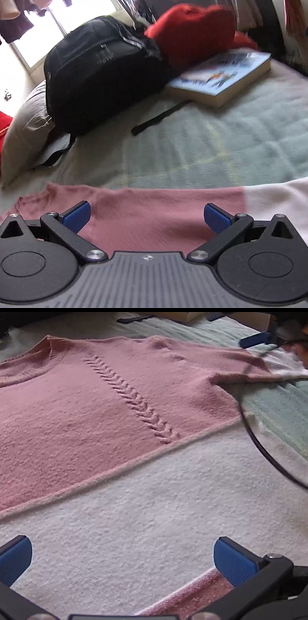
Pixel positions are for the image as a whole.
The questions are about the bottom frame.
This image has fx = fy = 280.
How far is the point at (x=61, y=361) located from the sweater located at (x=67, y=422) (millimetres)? The sweater located at (x=67, y=422) lies at a distance from the point at (x=61, y=361) of about 146 mm.
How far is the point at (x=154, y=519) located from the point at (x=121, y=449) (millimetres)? The point at (x=121, y=449) lies at a distance from the point at (x=154, y=519) of about 71 mm.
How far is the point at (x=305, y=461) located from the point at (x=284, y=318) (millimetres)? The point at (x=284, y=318) lies at a distance from the point at (x=305, y=461) of about 196 mm.
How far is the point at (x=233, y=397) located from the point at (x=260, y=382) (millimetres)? The point at (x=260, y=382) lies at a distance from the point at (x=233, y=397) of about 95 mm.
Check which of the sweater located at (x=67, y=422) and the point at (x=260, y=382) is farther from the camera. Measured from the camera, the farther of the sweater located at (x=67, y=422) and the point at (x=260, y=382) is the point at (x=260, y=382).
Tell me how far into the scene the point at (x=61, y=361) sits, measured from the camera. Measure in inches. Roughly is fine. The distance from the camera to the point at (x=61, y=361) is 13 in.
